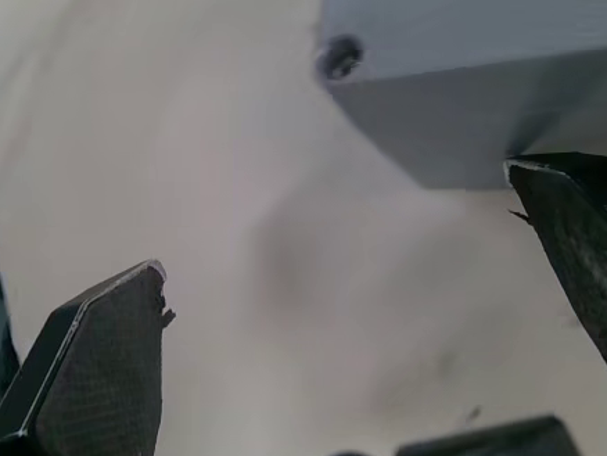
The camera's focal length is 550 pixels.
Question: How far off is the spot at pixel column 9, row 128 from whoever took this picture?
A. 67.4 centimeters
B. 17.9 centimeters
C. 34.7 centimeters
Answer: B.

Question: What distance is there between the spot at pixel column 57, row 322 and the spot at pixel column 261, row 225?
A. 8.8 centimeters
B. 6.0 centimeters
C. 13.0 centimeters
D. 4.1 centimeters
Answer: B.

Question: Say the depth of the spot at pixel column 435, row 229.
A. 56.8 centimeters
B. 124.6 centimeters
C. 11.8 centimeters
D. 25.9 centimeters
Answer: C.

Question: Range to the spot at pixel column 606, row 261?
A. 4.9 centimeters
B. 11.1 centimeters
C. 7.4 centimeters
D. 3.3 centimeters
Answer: C.

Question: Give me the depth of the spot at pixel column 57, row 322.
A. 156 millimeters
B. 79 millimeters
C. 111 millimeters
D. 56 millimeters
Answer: B.

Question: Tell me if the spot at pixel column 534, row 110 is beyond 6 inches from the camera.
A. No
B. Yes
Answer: A.

